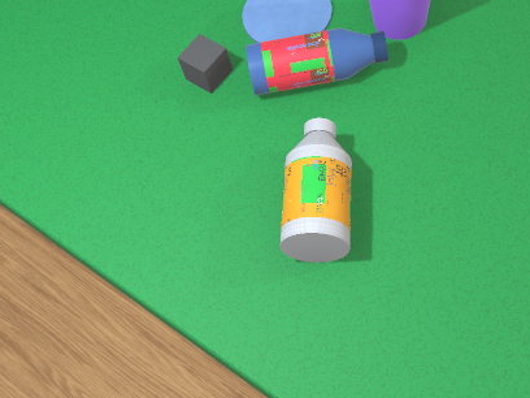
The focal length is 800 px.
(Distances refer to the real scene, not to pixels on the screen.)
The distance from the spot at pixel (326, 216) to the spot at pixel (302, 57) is 182 mm.
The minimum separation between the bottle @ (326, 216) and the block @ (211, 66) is 121 mm.
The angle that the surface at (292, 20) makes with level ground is 0 deg.
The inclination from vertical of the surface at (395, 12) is 6 deg.
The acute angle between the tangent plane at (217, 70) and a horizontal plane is 89 deg.
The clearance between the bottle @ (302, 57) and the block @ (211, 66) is 21 mm.
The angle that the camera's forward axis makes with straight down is 30 deg.
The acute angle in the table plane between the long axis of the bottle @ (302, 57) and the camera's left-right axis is 6 deg.
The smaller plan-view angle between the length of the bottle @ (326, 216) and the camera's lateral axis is 86 deg.
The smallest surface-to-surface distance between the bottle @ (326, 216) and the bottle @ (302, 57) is 57 mm.
